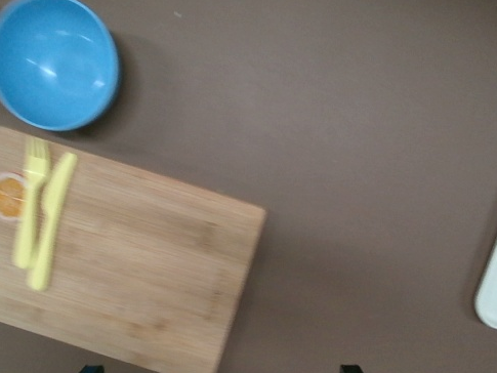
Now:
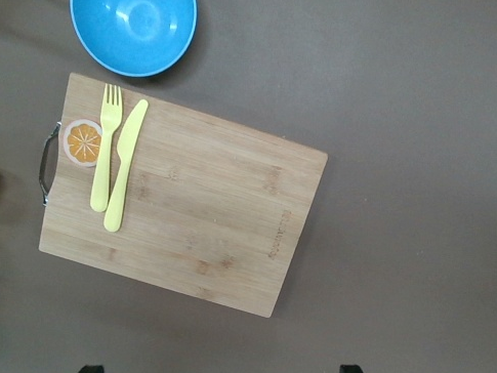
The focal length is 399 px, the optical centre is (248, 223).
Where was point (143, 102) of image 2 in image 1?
[71, 156]
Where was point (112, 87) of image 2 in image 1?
[37, 140]
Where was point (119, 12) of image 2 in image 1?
[42, 67]
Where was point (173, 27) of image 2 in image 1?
[98, 79]
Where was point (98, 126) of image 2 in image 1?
[24, 180]
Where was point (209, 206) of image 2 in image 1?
[140, 264]
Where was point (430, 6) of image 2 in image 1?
[369, 57]
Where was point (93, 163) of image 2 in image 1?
[18, 218]
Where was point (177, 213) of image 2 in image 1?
[107, 271]
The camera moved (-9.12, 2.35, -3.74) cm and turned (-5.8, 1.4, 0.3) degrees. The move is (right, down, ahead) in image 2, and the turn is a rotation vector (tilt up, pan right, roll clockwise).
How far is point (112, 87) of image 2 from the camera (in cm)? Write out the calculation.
In image 1: (37, 140)
Lens distortion: small
With the camera's turn undone = (37, 140) rotated by (5.8, -1.4, -0.3) degrees = (18, 97)
Disparity in x = 18 − 112 = -94 px
Pixels from centre = 18 − 248 = -230 px
Depth = (focal length × move right − pixels from centre × move ahead) / disparity = (399 × (-9.12) − (-230) × (-3.74)) / (-94) = (-3638.88 − 860.2) / (-94) = -4499.08 / (-94) = 47.9 cm
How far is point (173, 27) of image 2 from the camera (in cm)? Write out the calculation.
In image 1: (98, 79)
Lens distortion: small
With the camera's turn undone = (98, 79) rotated by (5.8, -1.4, -0.3) degrees = (79, 31)
Disparity in x = 79 − 173 = -94 px
Pixels from centre = 79 − 248 = -169 px
Depth = (focal length × move right − pixels from centre × move ahead) / disparity = (399 × (-9.12) − (-169) × (-3.74)) / (-94) = (-3638.88 − 632.06) / (-94) = -4270.94 / (-94) = 45.4 cm
